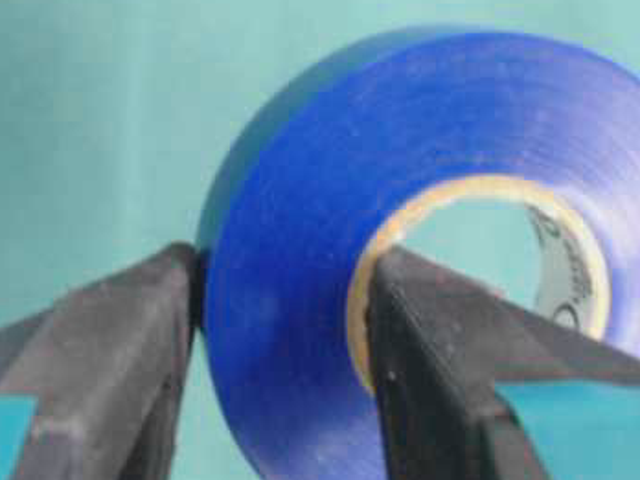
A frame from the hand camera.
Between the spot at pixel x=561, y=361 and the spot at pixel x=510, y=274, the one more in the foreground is the spot at pixel x=561, y=361.
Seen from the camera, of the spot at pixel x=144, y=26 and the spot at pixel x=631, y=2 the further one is the spot at pixel x=631, y=2.
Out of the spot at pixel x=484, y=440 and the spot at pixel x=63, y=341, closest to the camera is the spot at pixel x=484, y=440.
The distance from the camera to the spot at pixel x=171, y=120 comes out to 10.2 inches.
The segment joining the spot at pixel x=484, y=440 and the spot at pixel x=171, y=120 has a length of 7.3 inches.
